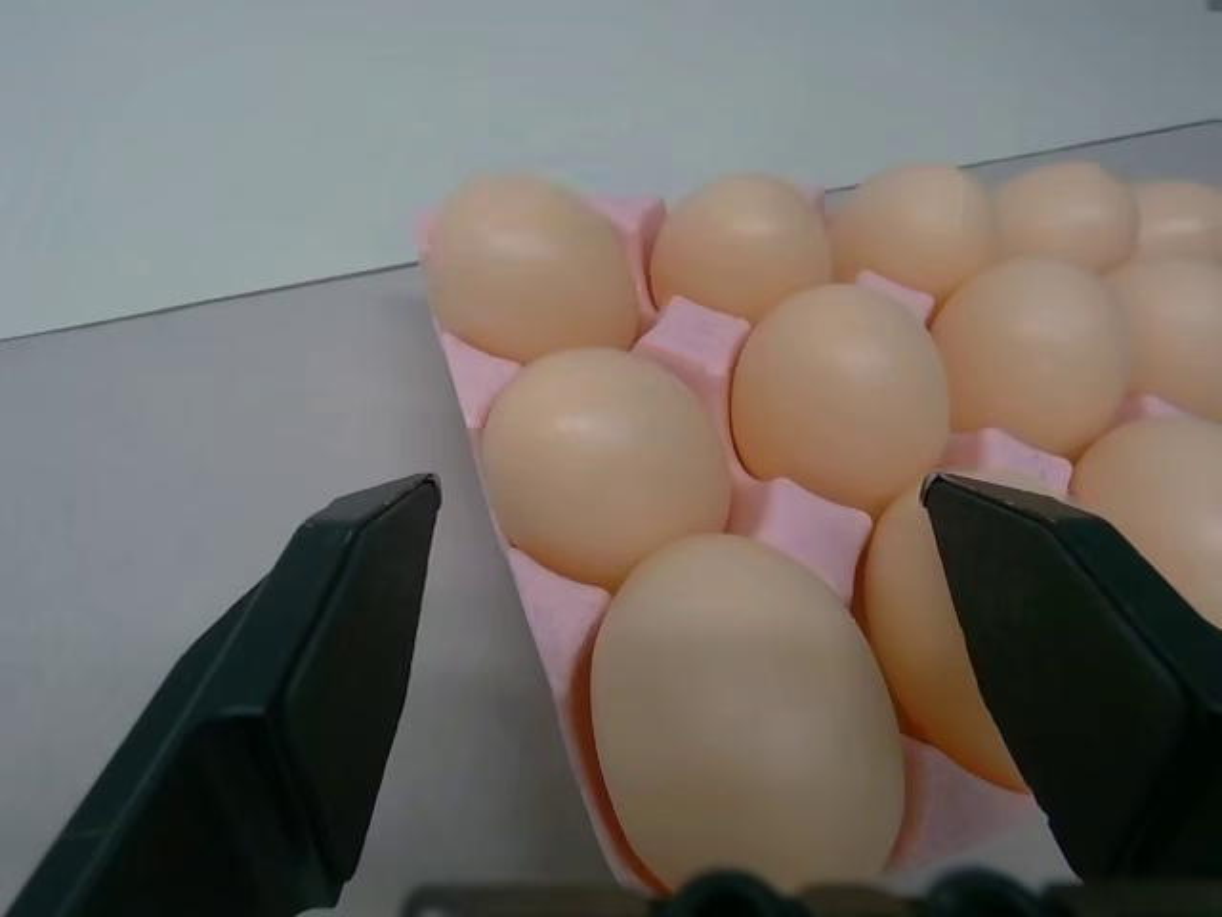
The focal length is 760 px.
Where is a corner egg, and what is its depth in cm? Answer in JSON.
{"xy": [743, 717], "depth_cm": 8.4}
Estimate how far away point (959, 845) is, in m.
0.10
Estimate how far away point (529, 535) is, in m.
0.11
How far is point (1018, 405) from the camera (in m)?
0.14
